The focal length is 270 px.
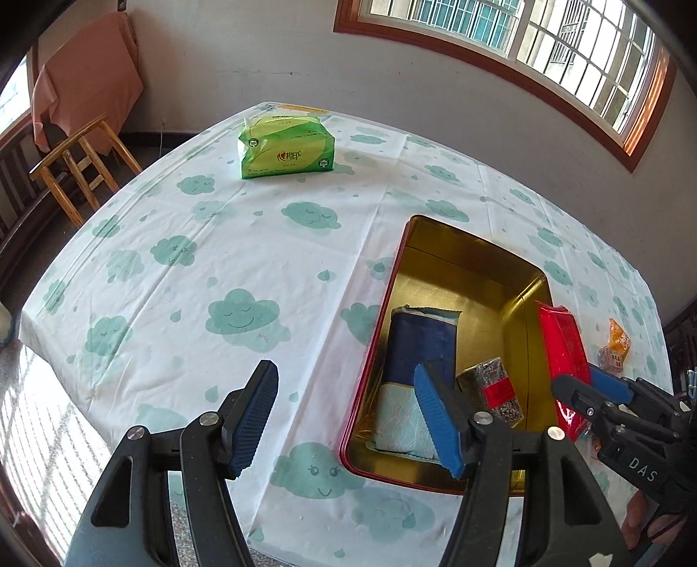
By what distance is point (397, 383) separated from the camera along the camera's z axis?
0.570ft

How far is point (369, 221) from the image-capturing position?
31.5 cm

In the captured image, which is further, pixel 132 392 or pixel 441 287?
pixel 441 287

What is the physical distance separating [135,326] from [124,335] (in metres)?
0.015

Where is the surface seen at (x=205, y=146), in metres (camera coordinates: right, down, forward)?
(-0.256, -0.272, 0.384)

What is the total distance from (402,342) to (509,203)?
401 mm

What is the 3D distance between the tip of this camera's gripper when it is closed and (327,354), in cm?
8.9

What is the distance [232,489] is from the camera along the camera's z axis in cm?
14.5

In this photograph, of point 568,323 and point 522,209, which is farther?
point 522,209

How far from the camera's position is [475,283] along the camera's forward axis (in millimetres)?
287

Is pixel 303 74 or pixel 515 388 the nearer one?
pixel 515 388

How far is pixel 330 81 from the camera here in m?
0.949

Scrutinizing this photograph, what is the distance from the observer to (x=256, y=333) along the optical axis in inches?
8.57

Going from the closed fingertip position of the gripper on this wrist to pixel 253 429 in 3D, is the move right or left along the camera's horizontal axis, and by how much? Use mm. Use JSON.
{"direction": "left", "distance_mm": 31}

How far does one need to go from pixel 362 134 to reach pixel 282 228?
321mm

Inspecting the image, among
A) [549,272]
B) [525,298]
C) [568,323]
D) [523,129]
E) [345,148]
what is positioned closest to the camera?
[568,323]

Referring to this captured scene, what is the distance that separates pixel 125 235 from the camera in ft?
0.833

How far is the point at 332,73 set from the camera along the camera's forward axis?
91.6 cm

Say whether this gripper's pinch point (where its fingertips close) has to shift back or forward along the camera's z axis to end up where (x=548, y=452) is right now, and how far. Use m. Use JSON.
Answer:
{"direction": "back", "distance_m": 0.079}

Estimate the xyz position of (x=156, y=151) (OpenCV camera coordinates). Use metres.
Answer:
(-1.451, -1.098, 1.437)

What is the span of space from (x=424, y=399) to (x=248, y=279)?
0.663 ft

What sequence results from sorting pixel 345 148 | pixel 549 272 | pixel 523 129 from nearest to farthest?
pixel 549 272 → pixel 345 148 → pixel 523 129

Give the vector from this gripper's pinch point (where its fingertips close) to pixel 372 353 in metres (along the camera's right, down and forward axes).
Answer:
(0.017, 0.001, 0.039)

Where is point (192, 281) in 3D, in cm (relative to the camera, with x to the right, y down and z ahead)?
(-15.3, -1.5, 23.6)

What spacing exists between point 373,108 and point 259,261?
112.8cm

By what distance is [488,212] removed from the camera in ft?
1.246

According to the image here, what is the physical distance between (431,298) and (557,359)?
0.482ft
